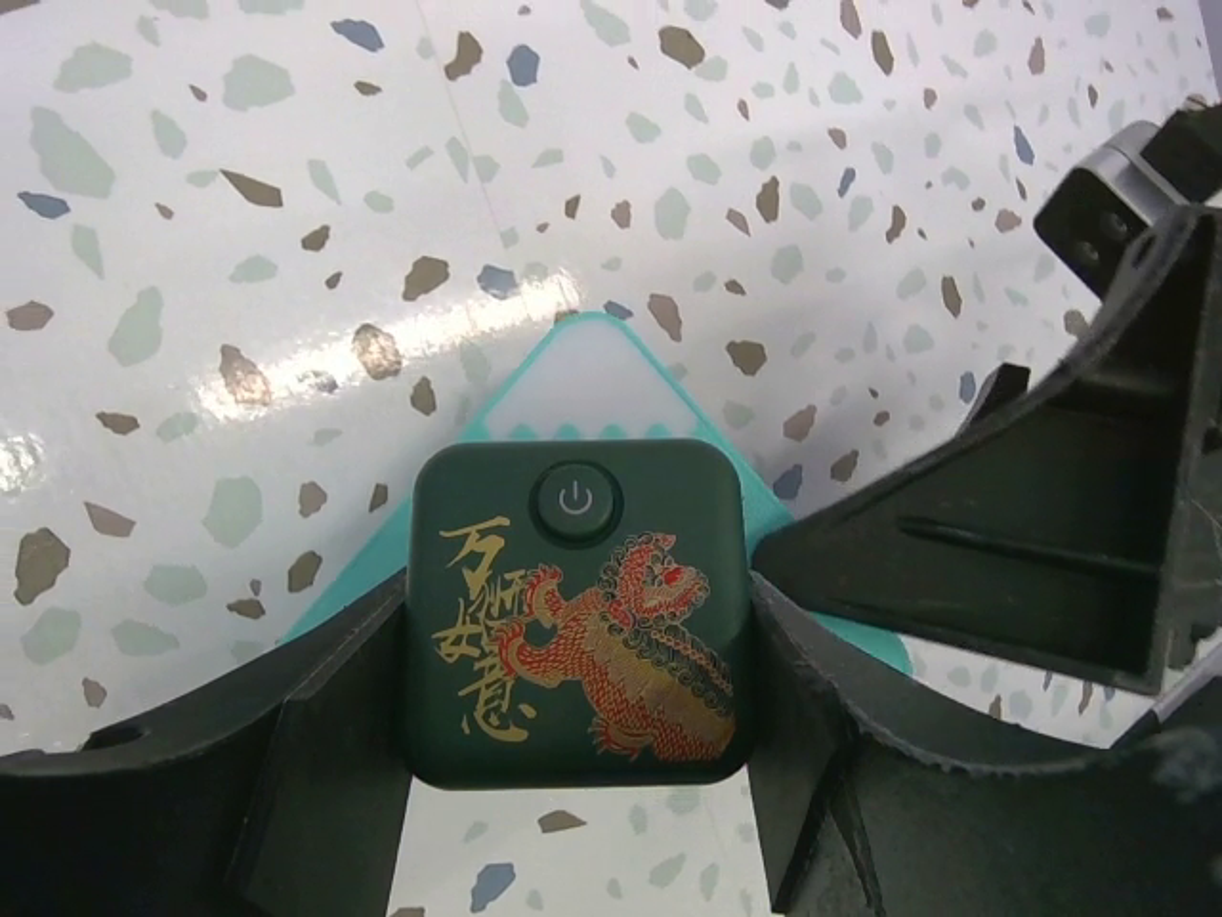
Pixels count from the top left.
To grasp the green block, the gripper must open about 0.05m.
